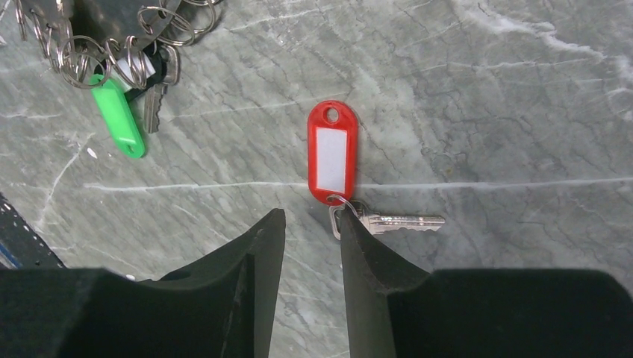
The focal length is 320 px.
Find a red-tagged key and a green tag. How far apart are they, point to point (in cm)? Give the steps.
Red-tagged key: pixel (333, 130), depth ~ 13.8 cm
Green tag: pixel (108, 95), depth ~ 16.6 cm
Offset in the image plane ~ 11.7 cm
Depth offset = 16.6 - 13.8 = 2.8 cm
Straight-line distance = sqrt(offset in the image plane**2 + depth offset**2) = sqrt(11.7**2 + 2.8**2) = 12.0 cm
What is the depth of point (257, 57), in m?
0.139
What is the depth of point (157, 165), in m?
0.188
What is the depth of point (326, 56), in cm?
12.9
